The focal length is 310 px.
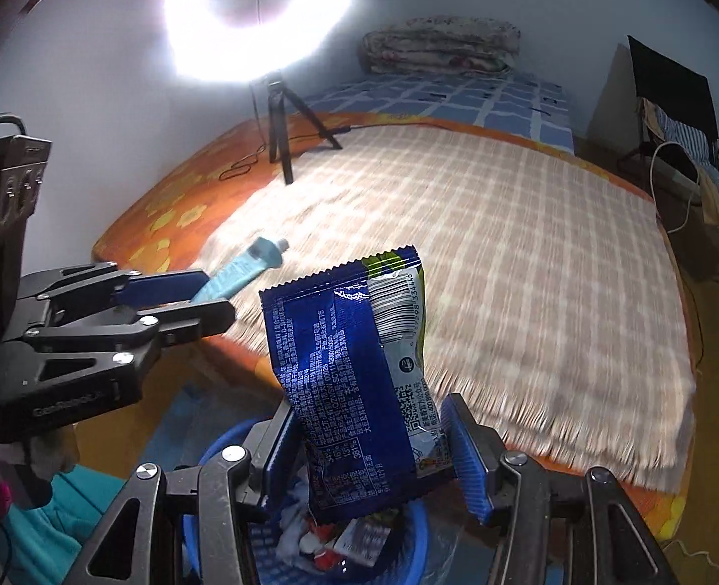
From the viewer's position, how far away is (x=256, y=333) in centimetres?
30.1

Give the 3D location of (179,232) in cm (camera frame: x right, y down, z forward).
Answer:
(-32.2, -11.2, 47.5)

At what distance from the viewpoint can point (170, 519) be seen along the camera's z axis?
0.05 meters

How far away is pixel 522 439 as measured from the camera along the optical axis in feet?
0.66

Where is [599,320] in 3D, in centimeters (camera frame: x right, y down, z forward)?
(25.0, 2.4, 24.8)

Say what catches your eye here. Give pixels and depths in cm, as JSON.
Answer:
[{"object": "dark blue snack packet", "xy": [349, 383], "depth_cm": 9.8}]

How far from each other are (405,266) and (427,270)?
20.7 cm

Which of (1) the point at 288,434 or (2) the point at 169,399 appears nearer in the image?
(1) the point at 288,434

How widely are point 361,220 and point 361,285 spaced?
0.28 meters

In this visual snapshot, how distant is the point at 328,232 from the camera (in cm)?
37.6

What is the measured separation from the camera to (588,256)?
30.4 centimetres

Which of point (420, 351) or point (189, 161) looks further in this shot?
point (189, 161)

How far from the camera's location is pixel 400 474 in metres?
0.09

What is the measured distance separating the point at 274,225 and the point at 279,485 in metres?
0.38

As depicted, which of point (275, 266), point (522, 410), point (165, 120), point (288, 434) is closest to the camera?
point (288, 434)

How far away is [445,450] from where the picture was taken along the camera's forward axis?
9.6 cm

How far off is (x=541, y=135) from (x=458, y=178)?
0.41 metres

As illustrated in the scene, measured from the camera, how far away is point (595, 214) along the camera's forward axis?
35.4cm
